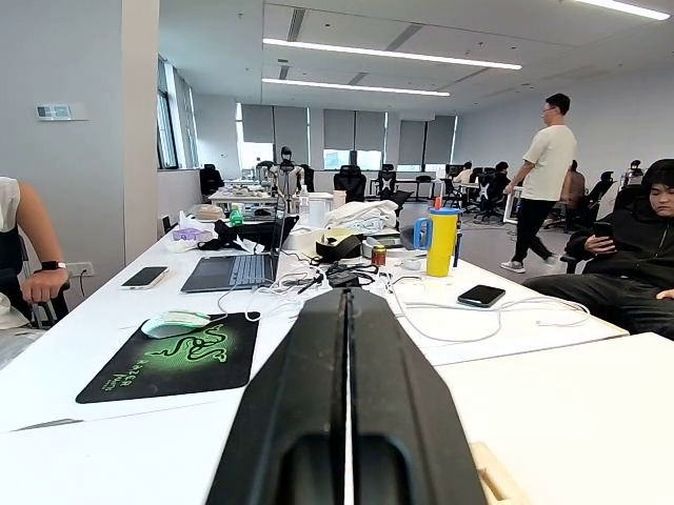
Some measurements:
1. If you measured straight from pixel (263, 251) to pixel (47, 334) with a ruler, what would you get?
The distance separating pixel (263, 251) and pixel (47, 334) is roughly 703 millimetres.
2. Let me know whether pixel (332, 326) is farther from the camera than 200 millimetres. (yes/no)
no
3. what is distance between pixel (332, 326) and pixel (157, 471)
The Euclidean distance from pixel (332, 326) to pixel (157, 471) measures 401 millimetres.
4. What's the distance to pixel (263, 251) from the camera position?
Pixel (263, 251) appears at a camera distance of 1249 millimetres.
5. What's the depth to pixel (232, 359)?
Seen from the camera, pixel (232, 359) lies at a depth of 564 millimetres.
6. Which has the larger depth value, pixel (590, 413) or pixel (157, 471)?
Between pixel (590, 413) and pixel (157, 471), the greater distance from the camera belongs to pixel (590, 413).
